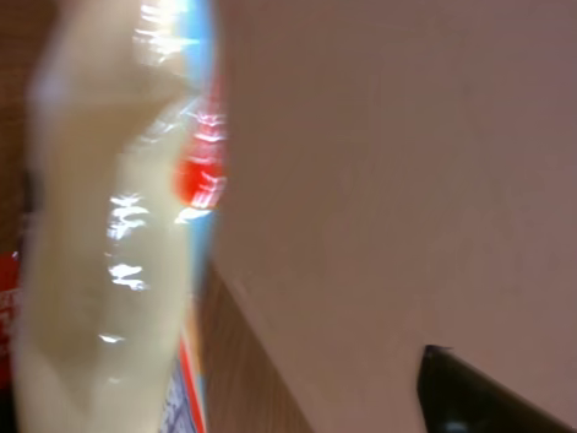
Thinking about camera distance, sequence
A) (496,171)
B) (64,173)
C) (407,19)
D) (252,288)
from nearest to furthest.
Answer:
(64,173), (407,19), (496,171), (252,288)

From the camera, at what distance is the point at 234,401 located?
330 millimetres

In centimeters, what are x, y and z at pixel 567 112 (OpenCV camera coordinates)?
(23.1, -8.7, 34.9)

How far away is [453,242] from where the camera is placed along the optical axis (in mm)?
390

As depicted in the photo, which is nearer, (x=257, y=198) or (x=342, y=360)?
(x=257, y=198)

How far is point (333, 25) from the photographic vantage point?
1.072 feet

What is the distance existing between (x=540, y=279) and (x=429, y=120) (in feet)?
0.644

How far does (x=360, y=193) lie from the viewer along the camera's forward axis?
1.221 feet

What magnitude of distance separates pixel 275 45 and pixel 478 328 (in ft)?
1.126

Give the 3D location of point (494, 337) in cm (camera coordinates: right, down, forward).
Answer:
(21.3, 12.6, 43.0)

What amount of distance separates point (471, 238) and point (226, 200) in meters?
0.234

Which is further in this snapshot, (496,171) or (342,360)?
(342,360)

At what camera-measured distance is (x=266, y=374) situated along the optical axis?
0.419 meters

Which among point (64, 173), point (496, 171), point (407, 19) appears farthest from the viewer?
point (496, 171)

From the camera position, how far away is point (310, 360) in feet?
1.425

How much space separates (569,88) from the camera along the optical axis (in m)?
0.343

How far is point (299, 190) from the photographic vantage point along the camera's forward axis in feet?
1.216

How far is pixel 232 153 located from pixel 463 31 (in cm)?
21.4

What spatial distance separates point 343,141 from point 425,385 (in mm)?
285

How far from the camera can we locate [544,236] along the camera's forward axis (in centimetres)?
38.9

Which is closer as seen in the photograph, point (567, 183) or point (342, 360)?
point (567, 183)

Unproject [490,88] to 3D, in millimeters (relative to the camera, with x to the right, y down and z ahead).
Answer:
(167, -106, 343)

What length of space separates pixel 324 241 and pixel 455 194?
0.412 feet
